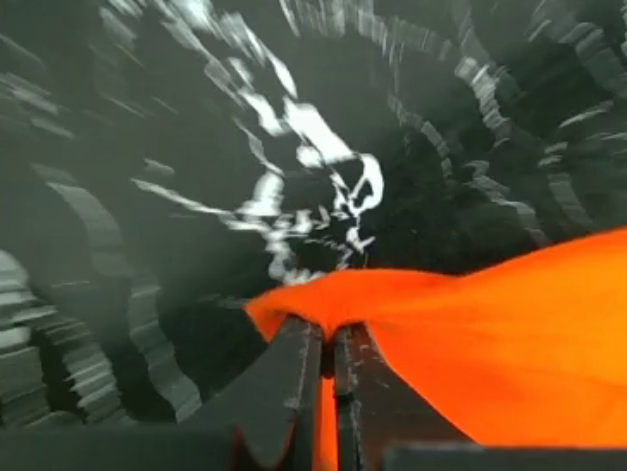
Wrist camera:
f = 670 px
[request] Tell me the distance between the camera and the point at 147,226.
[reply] 25.2 cm
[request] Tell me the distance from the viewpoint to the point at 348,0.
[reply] 25.7 cm
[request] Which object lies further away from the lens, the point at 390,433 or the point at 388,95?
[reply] the point at 388,95
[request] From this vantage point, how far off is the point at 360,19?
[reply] 25.5 cm
